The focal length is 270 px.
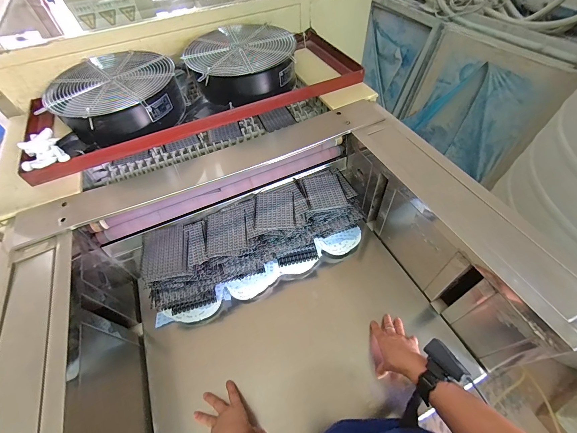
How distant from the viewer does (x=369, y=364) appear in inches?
24.28

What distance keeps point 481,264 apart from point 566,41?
4.396 ft

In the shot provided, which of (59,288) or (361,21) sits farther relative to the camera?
(361,21)

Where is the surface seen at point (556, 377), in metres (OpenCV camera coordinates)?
(1.121, 0.671, 1.105)

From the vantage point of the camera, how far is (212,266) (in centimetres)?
65.3

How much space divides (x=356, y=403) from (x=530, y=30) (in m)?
1.706

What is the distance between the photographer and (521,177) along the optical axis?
1.062 m

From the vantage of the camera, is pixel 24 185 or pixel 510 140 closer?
pixel 24 185

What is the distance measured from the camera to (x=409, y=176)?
2.003 ft

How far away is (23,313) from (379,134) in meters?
0.842

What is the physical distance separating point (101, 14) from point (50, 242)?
7.618 feet

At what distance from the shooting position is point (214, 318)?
71.6 centimetres

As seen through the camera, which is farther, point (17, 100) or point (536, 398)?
point (536, 398)

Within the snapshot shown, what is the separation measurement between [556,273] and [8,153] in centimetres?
125.7

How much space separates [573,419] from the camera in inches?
37.28

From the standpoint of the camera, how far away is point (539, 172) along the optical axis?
0.969 meters

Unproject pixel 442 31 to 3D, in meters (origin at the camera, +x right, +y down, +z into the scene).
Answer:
(0.850, -1.020, 1.482)

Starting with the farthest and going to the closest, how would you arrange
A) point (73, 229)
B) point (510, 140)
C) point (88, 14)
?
point (88, 14)
point (510, 140)
point (73, 229)

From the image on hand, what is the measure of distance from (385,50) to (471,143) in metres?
0.912

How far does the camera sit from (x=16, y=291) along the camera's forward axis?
0.508m

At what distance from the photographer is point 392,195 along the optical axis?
2.176 ft

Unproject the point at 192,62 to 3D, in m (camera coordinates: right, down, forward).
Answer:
(-0.264, -0.425, 0.747)

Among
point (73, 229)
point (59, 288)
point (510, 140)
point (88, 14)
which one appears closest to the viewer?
point (59, 288)
